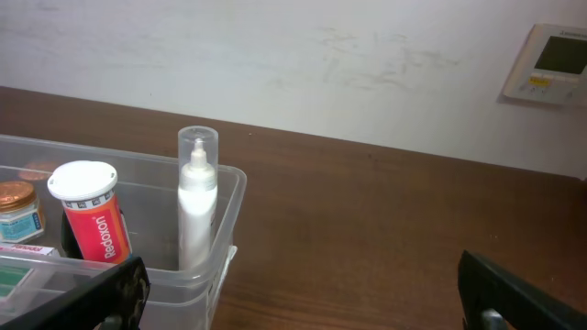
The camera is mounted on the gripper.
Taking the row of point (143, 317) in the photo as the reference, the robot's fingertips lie above it.
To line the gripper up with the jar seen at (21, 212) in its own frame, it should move 26 centimetres left and 9 centimetres down.
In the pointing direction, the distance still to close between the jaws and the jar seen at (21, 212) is 16 centimetres.
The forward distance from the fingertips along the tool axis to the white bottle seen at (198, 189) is 13 centimetres.
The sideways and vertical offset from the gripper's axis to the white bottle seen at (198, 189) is 7 centimetres left and 4 centimetres down.
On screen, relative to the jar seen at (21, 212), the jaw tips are lower.
